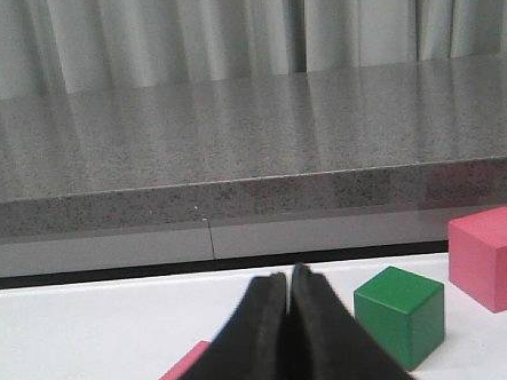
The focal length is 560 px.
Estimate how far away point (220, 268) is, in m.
0.582
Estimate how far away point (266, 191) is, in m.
0.537
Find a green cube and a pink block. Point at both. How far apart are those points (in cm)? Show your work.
Green cube: at (398, 303), depth ≈ 39.7 cm
Pink block: at (500, 248), depth ≈ 43.8 cm
Difference in the image plane ≈ 9.3 cm
Depth difference = 43.8 - 39.7 = 4.1 cm
Straight-line distance = sqrt(difference in the image plane^2 + depth difference^2) = sqrt(9.3^2 + 4.1^2) = 10.2 cm
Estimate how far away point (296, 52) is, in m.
1.131
